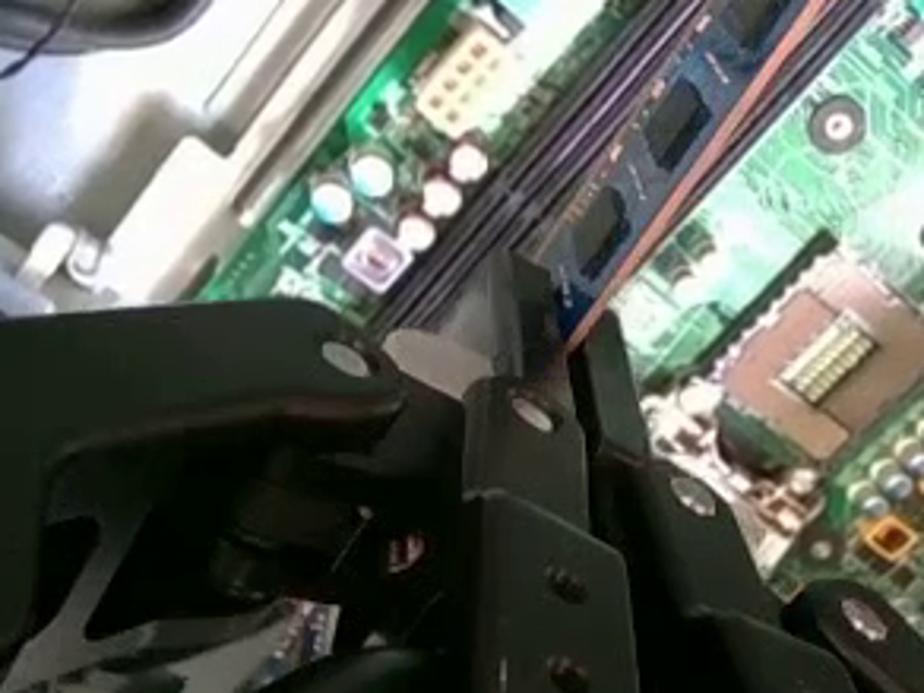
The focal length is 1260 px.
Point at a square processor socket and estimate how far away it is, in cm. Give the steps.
Position in the image: (843, 346)
Endpoints: (769, 425), (891, 297)
Span in pixels = sqrt((891 - 769)^2 + (425 - 297)^2) = 177 px
Physical span: about 3.9 cm
Depth = focal length * physical span / span in pixels = 1260 * 3.9 / 177 = 27.8 cm
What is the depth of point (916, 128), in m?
0.26
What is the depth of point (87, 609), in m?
0.09
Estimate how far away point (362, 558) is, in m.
0.11
